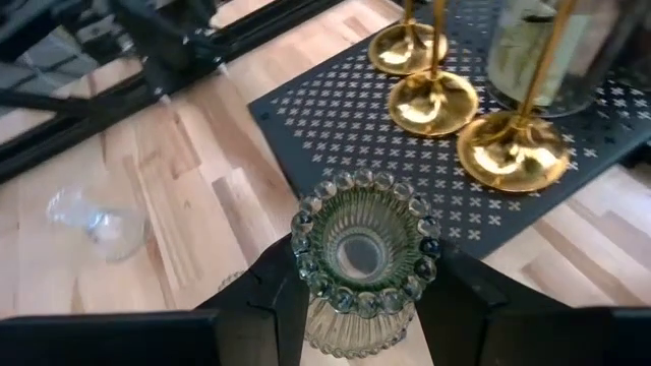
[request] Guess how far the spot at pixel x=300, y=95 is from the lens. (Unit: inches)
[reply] 11.4 inches.
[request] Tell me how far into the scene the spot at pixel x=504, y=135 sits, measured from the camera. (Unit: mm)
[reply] 212 millimetres.
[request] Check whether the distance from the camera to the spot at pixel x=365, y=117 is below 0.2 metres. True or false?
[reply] False.
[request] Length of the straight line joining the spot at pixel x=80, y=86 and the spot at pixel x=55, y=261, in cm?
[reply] 34.6 centimetres.
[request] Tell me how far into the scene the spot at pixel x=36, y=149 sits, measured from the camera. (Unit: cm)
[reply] 52.4 centimetres.
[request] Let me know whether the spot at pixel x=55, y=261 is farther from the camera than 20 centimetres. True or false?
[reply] True.
